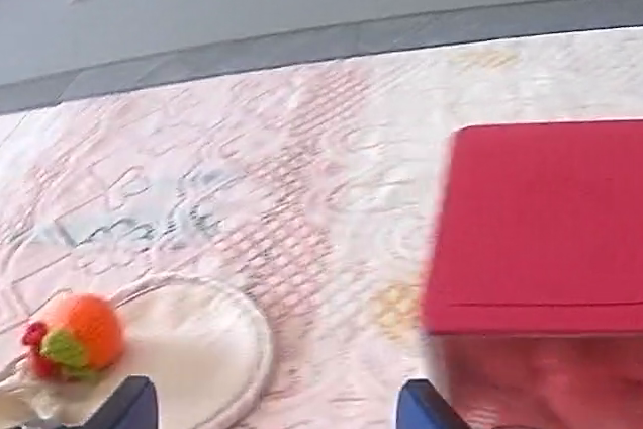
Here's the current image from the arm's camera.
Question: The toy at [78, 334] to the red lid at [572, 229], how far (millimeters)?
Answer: 253 mm.

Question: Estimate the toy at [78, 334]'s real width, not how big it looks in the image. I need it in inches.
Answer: 2.0 in.

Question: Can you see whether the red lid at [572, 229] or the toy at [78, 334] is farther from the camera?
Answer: The toy.

